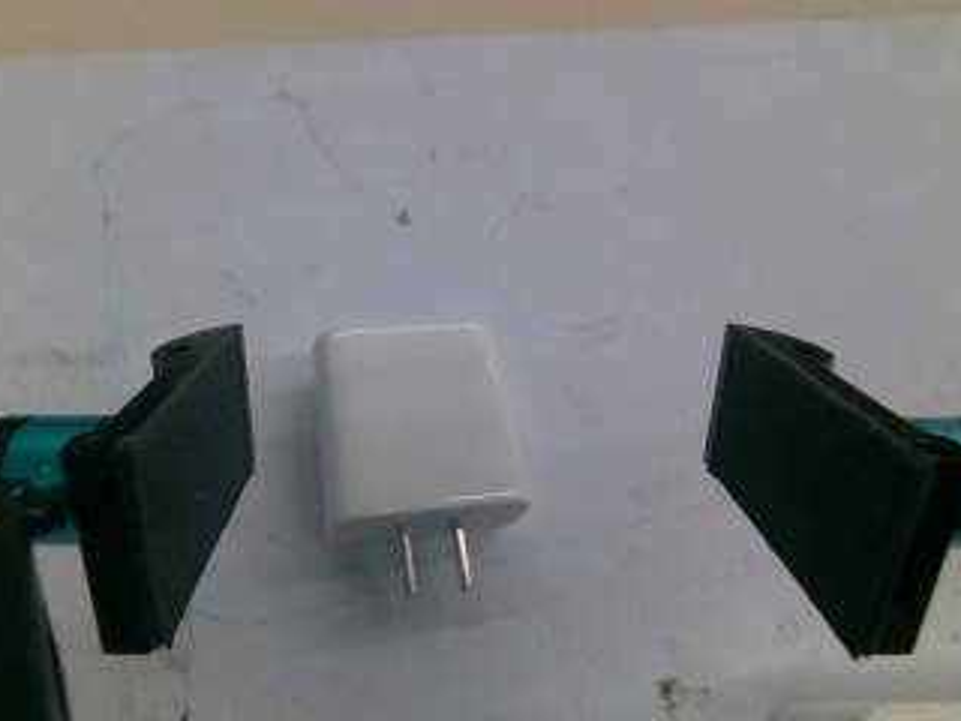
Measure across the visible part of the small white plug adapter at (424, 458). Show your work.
True span ≈ 4.5 cm
Edge pixels: (323, 466), (520, 452)
Apparent span = √((520 − 323)² + (466 − 452)²) = 197 px
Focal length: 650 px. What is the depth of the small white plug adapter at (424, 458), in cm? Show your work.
Distance = focal length × true span ÷ apparent span = 650 × 4.5 ÷ 197 = 14.8 cm
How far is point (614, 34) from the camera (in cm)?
28.6
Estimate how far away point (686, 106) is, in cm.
26.8
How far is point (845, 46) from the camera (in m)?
0.31
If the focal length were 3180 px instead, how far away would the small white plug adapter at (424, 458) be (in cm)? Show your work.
Distance = focal length × true span ÷ apparent span = 3180 × 4.5 ÷ 197 = 72.6 cm
